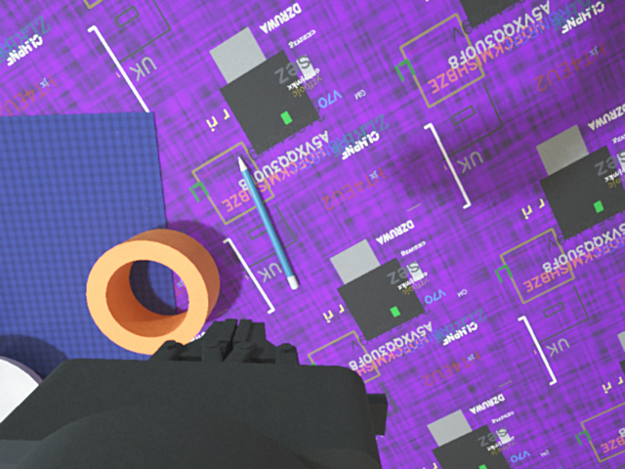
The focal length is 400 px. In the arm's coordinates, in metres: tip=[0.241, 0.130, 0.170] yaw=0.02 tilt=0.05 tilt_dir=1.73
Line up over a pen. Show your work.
Pen: at (268, 225)
Where the gripper would land: (280, 225)
Offset right in the image ≈ -0.012 m
Offset up in the image ≈ 0.002 m
Image right, in the arm's axes = (cos(yaw), sin(yaw)) = (cos(0.02), sin(0.02)) = (1.000, 0.020)
Image up, in the arm's axes = (-sin(yaw), cos(yaw)) = (-0.020, 1.000)
Move = offset right × image right + offset up × image up = -0.012 × (1.000, 0.020) + 0.002 × (-0.020, 1.000) = (-0.012, 0.002) m
Goal = tip + move = (0.241, 0.130) + (-0.012, 0.002) = (0.229, 0.132) m
Length of the move = √((-0.012)² + 0.002²) = 0.012 m
Lined up before moving (within 0.02 m)? 0.012 < 0.02, so yes
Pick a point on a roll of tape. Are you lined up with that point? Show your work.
Roll of tape: at (126, 309)
Where the gripper would land: (280, 225)
Offset right in the image ≈ -0.148 m
Offset up in the image ≈ -0.083 m
Image right, in the arm's axes = (cos(yaw), sin(yaw)) = (cos(0.02), sin(0.02)) = (1.000, 0.020)
Image up, in the arm's axes = (-sin(yaw), cos(yaw)) = (-0.020, 1.000)
Move = offset right × image right + offset up × image up = -0.148 × (1.000, 0.020) + (-0.083) × (-0.020, 1.000) = (-0.146, -0.086) m
Goal = tip + move = (0.241, 0.130) + (-0.146, -0.086) = (0.095, 0.044) m
Length of the move = √((-0.146)² + (-0.086)²) = 0.169 m
Lined up (within 0.02 m)? 0.169 ≥ 0.02, so no
